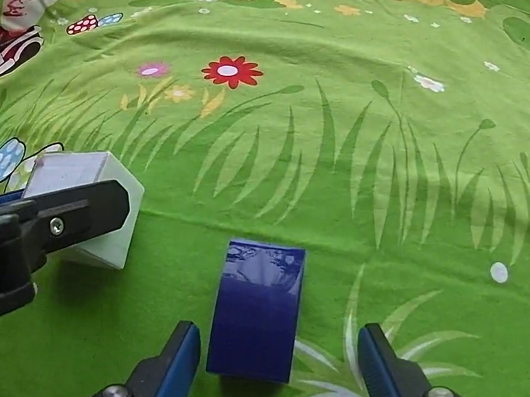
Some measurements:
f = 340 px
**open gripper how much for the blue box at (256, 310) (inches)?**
1

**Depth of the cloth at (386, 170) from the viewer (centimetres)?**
16

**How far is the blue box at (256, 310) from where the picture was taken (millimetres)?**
112

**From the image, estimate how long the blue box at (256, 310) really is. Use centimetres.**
5

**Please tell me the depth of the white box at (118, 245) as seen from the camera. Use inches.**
5

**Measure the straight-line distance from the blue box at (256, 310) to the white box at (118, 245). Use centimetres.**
7

